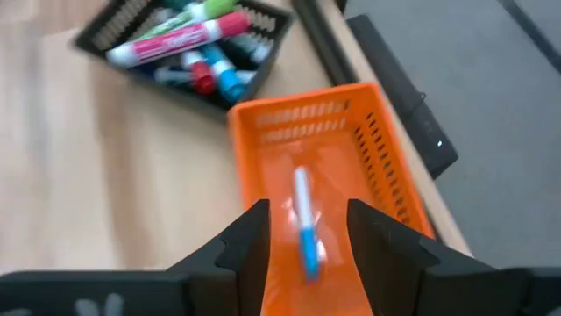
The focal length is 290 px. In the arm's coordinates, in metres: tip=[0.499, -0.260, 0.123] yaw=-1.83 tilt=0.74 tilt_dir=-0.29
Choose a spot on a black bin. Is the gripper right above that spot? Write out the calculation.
Black bin: pixel (189, 48)
Going straight down, the gripper lands at: (291, 242)
Offset right in the image ≈ -0.088 m
Offset up in the image ≈ 0.158 m
Image right, in the arm's axes = (cos(yaw), sin(yaw)) = (cos(-1.83), sin(-1.83)) = (-0.256, -0.967)
Image up, in the arm's axes = (-sin(yaw), cos(yaw)) = (0.967, -0.256)
Move = offset right * image right + offset up * image up = -0.088 * (-0.256, -0.967) + 0.158 * (0.967, -0.256) = (0.175, 0.045) m
Goal = tip + move = (0.499, -0.260) + (0.175, 0.045) = (0.674, -0.215) m
Distance to move = sqrt(0.175^2 + 0.045^2) = 0.181 m
Lined up (within 0.02 m)? 0.181 >= 0.02, so no
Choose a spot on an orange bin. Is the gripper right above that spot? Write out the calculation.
Orange bin: pixel (312, 175)
Going straight down, the gripper lands at: (291, 242)
Offset right in the image ≈ 0.020 m
Offset up in the image ≈ 0.055 m
Image right, in the arm's axes = (cos(yaw), sin(yaw)) = (cos(-1.83), sin(-1.83)) = (-0.256, -0.967)
Image up, in the arm's axes = (-sin(yaw), cos(yaw)) = (0.967, -0.256)
Move = offset right * image right + offset up * image up = 0.020 * (-0.256, -0.967) + 0.055 * (0.967, -0.256) = (0.048, -0.033) m
Goal = tip + move = (0.499, -0.260) + (0.048, -0.033) = (0.547, -0.293) m
Distance to move = sqrt(0.048^2 + (-0.033)^2) = 0.058 m
Lined up (within 0.02 m)? 0.058 >= 0.02, so no
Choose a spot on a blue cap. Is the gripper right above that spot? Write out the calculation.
Blue cap: pixel (309, 253)
Going straight down, the gripper lands at: (291, 242)
Offset right in the image ≈ 0.014 m
Offset up in the image ≈ -0.009 m
Image right, in the arm's axes = (cos(yaw), sin(yaw)) = (cos(-1.83), sin(-1.83)) = (-0.256, -0.967)
Image up, in the arm's axes = (-sin(yaw), cos(yaw)) = (0.967, -0.256)
Move = offset right * image right + offset up * image up = 0.014 * (-0.256, -0.967) + (-0.009) * (0.967, -0.256) = (-0.012, -0.011) m
Goal = tip + move = (0.499, -0.260) + (-0.012, -0.011) = (0.487, -0.271) m
Distance to move = sqrt((-0.012)^2 + (-0.011)^2) = 0.016 m
Lined up (within 0.02 m)? 0.016 < 0.02, so yes
